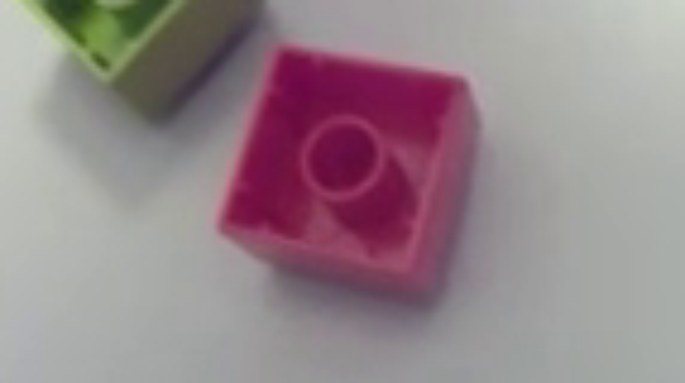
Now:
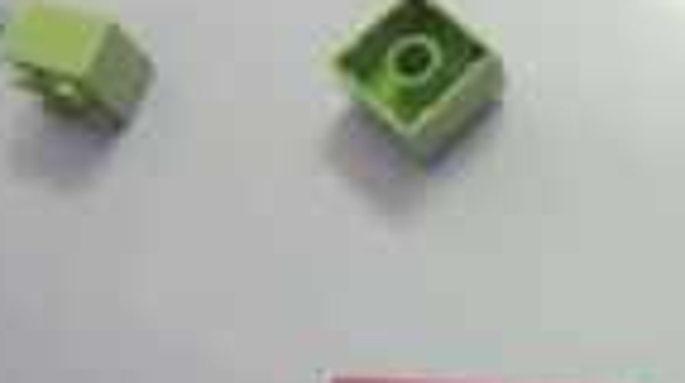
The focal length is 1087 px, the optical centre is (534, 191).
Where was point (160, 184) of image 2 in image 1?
out of view
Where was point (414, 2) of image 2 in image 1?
out of view
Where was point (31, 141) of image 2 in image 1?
out of view
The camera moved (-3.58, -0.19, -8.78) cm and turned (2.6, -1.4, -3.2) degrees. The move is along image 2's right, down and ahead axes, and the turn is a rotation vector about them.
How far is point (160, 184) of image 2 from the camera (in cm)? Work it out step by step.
In image 1: out of view, so can't triangulate
Estimated depth ≈ 29.1 cm
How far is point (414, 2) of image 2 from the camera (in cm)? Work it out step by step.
In image 1: out of view, so can't triangulate
Estimated depth ≈ 27.9 cm
